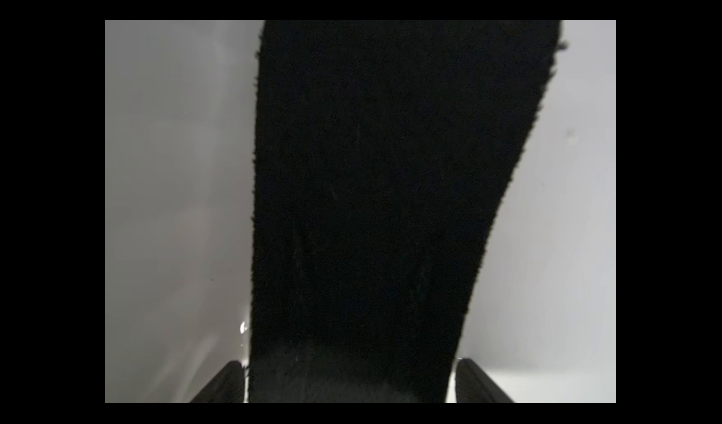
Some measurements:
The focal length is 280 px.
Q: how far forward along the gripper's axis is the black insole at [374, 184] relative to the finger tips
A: 0.6 inches
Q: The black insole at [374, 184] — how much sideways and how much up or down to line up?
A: 0.3 inches right; 2.3 inches up
